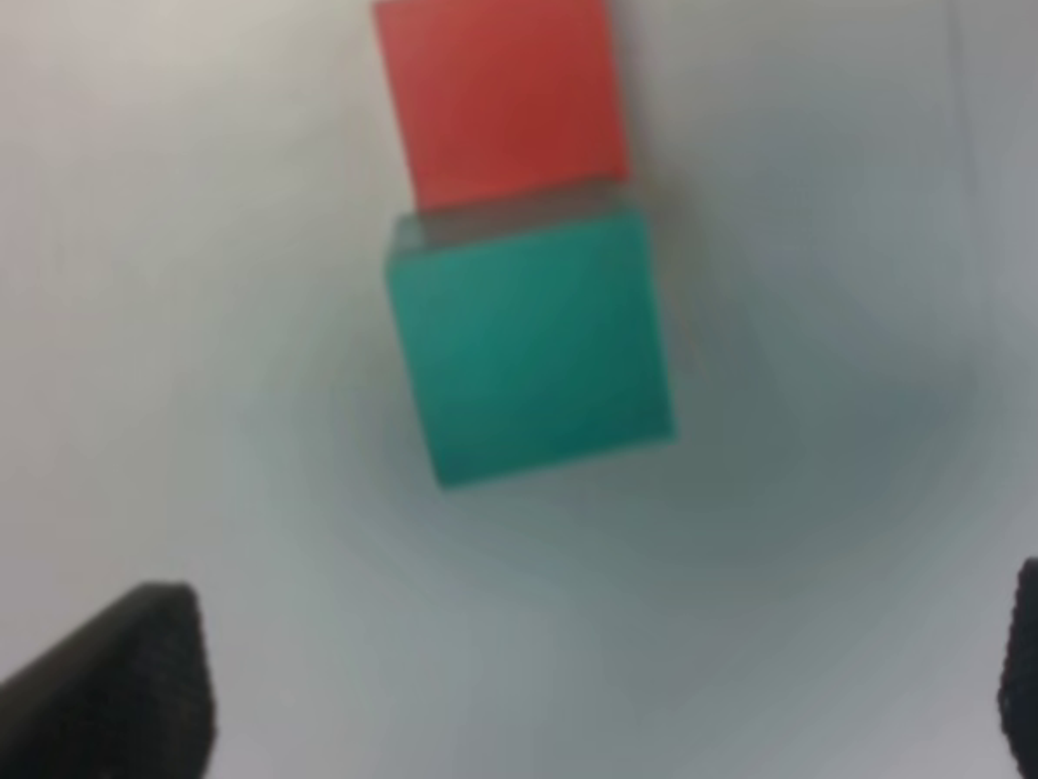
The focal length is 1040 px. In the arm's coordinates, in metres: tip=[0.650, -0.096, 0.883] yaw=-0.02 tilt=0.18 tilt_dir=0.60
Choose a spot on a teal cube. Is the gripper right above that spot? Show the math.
Teal cube: pixel (524, 299)
Going straight down, the gripper lands at: (530, 462)
Offset right in the image: about -0.002 m
Offset up in the image: about 0.028 m
Image right, in the arm's axes = (cos(yaw), sin(yaw)) = (cos(-0.02), sin(-0.02)) = (1.000, -0.020)
Image up, in the arm's axes = (-sin(yaw), cos(yaw)) = (0.020, 1.000)
Move = offset right * image right + offset up * image up = -0.002 * (1.000, -0.020) + 0.028 * (0.020, 1.000) = (-0.001, 0.028) m
Target = tip + move = (0.650, -0.096) + (-0.001, 0.028) = (0.649, -0.068) m
Length of the move = sqrt((-0.001)^2 + 0.028^2) = 0.028 m
Lined up (within 0.02 m)? 0.028 >= 0.02, so no
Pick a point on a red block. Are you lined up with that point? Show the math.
Red block: pixel (499, 65)
Going straight down, the gripper lands at: (530, 462)
Offset right in the image: about -0.001 m
Offset up in the image: about 0.062 m
Image right, in the arm's axes = (cos(yaw), sin(yaw)) = (cos(-0.02), sin(-0.02)) = (1.000, -0.020)
Image up, in the arm's axes = (-sin(yaw), cos(yaw)) = (0.020, 1.000)
Move = offset right * image right + offset up * image up = -0.001 * (1.000, -0.020) + 0.062 * (0.020, 1.000) = (0.000, 0.062) m
Target = tip + move = (0.650, -0.096) + (0.000, 0.062) = (0.650, -0.034) m
Length of the move = sqrt(0.000^2 + 0.062^2) = 0.062 m
Lined up (within 0.02 m)? 0.062 >= 0.02, so no
